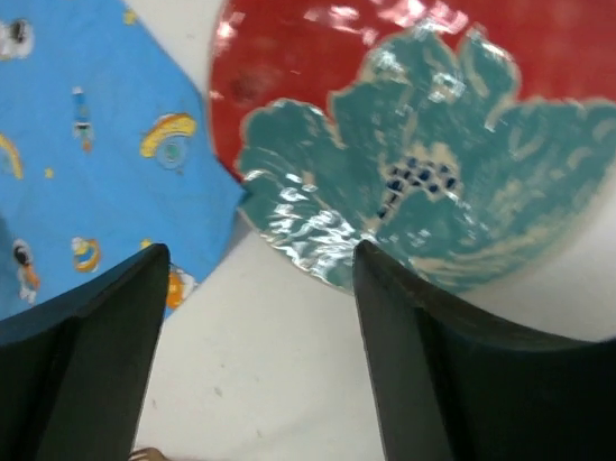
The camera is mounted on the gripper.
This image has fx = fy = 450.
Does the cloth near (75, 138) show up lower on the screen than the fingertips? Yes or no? no
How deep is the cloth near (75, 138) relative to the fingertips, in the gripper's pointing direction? 210 millimeters
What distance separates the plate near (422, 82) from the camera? 224 millimeters
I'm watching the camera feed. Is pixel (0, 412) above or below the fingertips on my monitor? below
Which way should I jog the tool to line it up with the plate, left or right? right
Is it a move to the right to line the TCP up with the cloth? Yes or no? no
